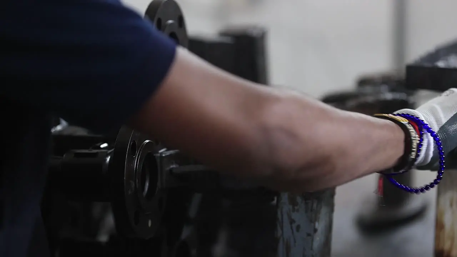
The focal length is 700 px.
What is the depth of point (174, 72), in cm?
59.8
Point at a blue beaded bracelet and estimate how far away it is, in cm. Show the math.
Pixel: (440, 152)
Opposite edges: (419, 193), (424, 121)
Span in the image = sqrt((424 - 419)^2 + (193 - 121)^2) = 72 px
True span: about 7.9 cm
Distance = focal length * true span / span in the image = 700 * 7.9 / 72 = 76.8 cm
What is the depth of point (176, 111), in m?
0.60
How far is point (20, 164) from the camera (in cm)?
67.7
